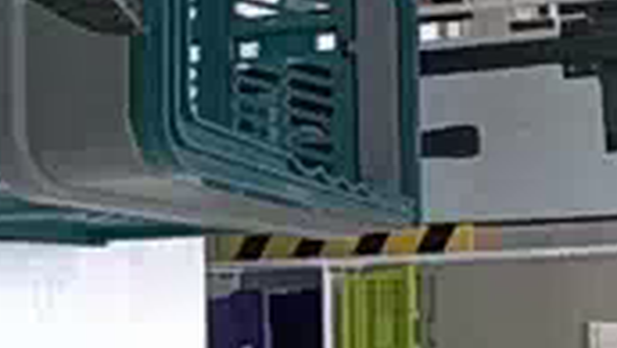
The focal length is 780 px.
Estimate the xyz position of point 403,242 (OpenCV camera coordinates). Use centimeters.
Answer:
(27.9, 19.8, 225.3)

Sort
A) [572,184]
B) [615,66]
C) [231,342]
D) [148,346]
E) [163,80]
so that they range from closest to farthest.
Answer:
[163,80]
[148,346]
[615,66]
[231,342]
[572,184]

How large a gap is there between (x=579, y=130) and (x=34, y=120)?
2063 mm

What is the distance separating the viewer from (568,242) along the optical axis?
6.994 feet

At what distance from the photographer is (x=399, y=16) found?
525mm

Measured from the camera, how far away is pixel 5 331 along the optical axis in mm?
573

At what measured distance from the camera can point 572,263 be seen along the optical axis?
2.08m

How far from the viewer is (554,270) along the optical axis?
6.868 feet

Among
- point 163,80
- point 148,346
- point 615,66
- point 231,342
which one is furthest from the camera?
point 231,342

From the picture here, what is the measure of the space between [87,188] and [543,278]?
1990mm

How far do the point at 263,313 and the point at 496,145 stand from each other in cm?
85.6

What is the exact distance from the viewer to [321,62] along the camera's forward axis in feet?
1.79

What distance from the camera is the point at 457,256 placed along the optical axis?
6.316 ft

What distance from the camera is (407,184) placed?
1.664 feet

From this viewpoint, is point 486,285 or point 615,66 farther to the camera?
point 486,285

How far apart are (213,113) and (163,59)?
32.1cm

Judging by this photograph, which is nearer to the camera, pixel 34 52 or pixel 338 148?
pixel 34 52

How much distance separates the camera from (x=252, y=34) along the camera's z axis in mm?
564

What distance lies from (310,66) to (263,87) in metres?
0.04

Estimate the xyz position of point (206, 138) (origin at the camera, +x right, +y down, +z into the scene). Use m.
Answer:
(-0.032, -0.011, 0.268)

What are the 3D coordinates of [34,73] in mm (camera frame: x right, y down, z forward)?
(-83, -30, 263)

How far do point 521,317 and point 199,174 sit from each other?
199.0 centimetres

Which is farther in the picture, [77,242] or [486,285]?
[486,285]
